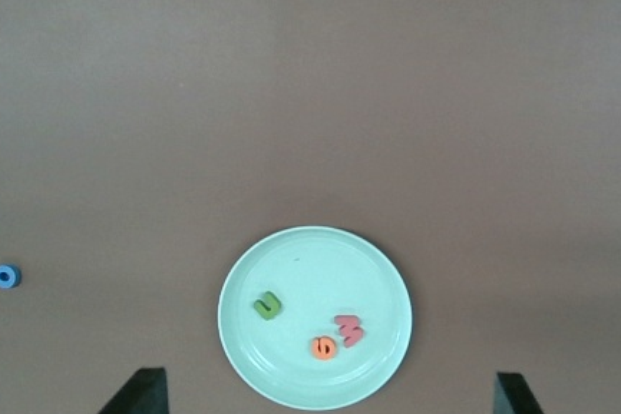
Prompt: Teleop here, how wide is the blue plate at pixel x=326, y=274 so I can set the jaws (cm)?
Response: 19.7 cm

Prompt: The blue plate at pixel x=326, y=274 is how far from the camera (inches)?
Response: 22.7 in

